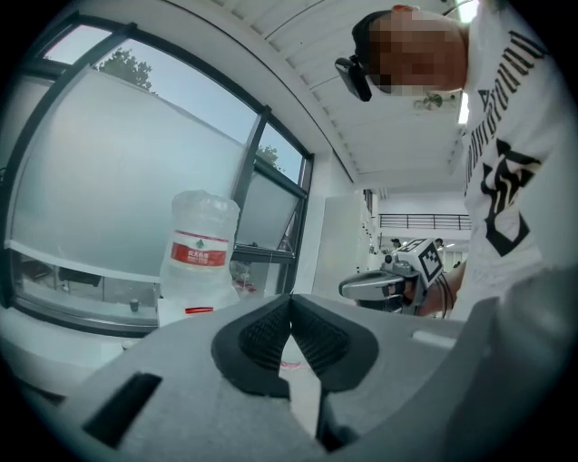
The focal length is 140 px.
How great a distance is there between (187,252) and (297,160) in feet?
6.028

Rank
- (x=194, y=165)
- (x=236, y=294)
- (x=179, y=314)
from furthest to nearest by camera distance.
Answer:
(x=194, y=165) > (x=236, y=294) > (x=179, y=314)

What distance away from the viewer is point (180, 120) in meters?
0.671

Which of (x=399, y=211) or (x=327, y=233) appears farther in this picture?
(x=399, y=211)

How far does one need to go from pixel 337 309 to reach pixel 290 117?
1855 mm

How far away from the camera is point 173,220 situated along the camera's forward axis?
1.322 ft

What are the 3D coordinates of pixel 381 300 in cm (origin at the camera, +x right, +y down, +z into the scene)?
(16.4, 12.5, 20.2)

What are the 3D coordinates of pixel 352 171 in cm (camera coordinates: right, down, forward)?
(123.2, -115.8, 238.2)

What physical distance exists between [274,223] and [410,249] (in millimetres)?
1463

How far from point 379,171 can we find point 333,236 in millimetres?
1981

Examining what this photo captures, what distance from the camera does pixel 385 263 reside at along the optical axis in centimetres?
24.2

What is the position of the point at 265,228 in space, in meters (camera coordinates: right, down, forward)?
(-0.265, -0.030, 1.523)

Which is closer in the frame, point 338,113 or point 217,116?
point 217,116

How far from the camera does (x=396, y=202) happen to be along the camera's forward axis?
6.383 meters

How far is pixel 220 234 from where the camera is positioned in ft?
1.538

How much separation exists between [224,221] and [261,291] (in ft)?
4.713

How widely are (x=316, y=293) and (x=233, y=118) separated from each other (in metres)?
1.965

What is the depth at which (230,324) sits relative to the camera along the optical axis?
59mm

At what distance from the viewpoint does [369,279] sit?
20.9 centimetres

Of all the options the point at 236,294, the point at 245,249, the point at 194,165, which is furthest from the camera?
the point at 245,249

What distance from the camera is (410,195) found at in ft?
19.585
